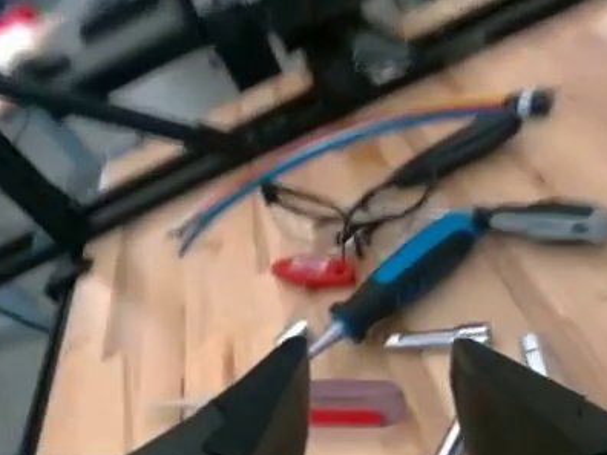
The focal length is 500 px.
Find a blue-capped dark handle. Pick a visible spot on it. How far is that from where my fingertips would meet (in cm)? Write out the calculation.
Where the fingertips would meet: at (385, 360), depth: about 10.9 cm
Blue-capped dark handle: at (431, 256), depth: about 34.0 cm
Ahead = object depth - fingertip depth = 34.0 - 10.9 = 23.1 cm
Right of the fingertips: about 5.4 cm
Down from the fingertips: about -3.2 cm
Straight-line distance = sqrt(ahead^2 + right^2 + down^2) = sqrt(23.1^2 + 5.4^2 + (-3.2)^2) = 23.9 cm
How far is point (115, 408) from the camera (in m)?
0.396
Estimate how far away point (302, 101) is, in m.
0.594
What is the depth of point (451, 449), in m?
0.271
